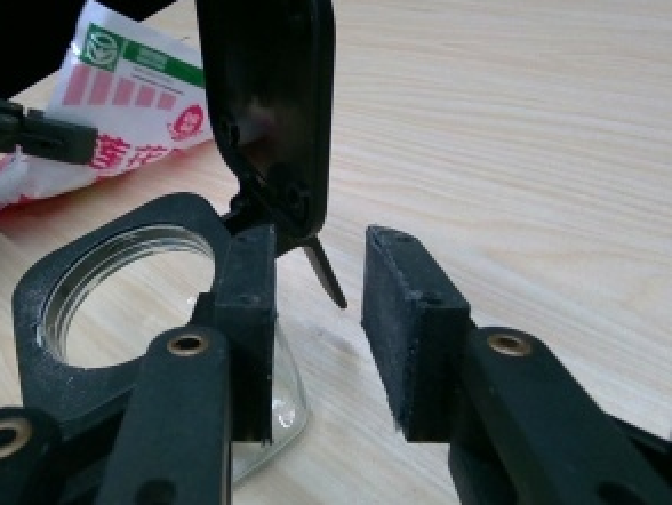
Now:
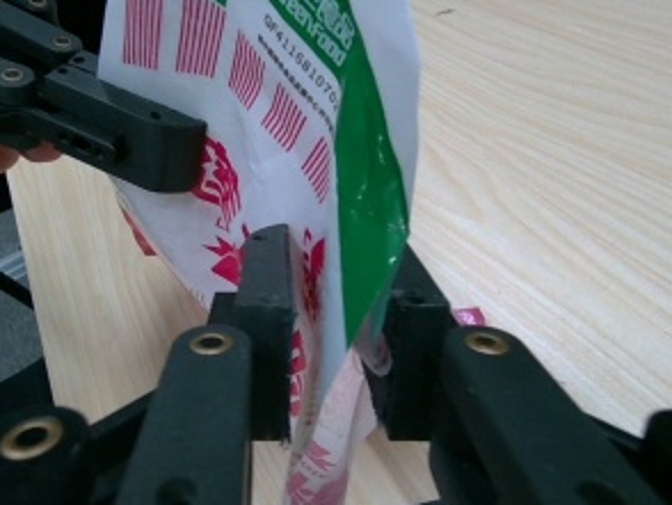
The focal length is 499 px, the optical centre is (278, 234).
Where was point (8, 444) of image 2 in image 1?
on the gripper
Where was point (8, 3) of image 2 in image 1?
moved
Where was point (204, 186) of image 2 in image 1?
moved
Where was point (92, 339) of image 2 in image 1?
out of view
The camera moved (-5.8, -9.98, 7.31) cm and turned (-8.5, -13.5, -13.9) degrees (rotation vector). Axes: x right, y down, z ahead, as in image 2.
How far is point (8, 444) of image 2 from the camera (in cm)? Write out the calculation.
Same point in image 1: it moves with the camera, so can't triangulate
Depth: about 5.6 cm
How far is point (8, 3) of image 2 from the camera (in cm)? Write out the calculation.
Same point in image 1: it moved, so can't triangulate
Depth: about 14.3 cm
